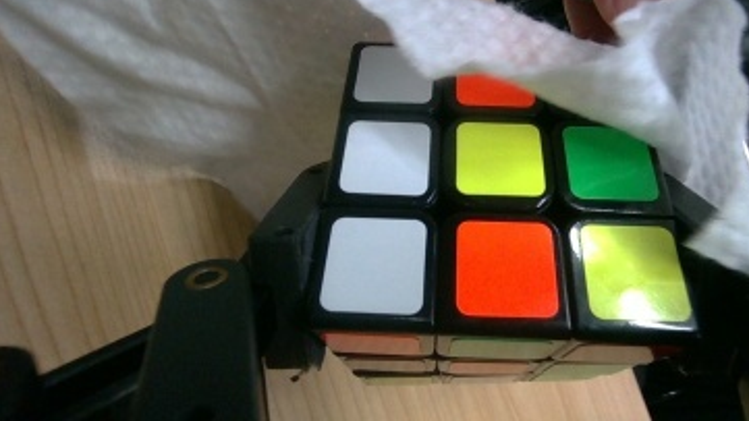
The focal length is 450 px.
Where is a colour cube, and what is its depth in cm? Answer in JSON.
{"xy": [498, 270], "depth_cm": 7.3}
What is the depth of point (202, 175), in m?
0.15
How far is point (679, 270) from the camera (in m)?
0.07
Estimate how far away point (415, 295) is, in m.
0.07
